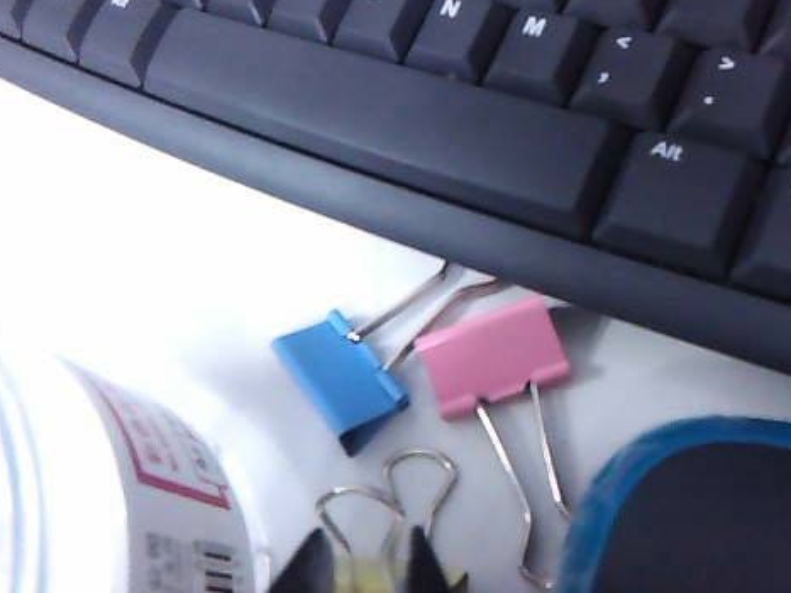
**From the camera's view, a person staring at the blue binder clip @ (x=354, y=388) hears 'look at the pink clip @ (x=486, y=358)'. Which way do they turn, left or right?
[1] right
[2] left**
[1] right

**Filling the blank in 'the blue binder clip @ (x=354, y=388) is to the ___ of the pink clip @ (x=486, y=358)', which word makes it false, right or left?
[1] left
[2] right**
[2] right

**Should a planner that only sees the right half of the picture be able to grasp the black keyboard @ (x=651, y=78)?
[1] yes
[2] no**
[1] yes

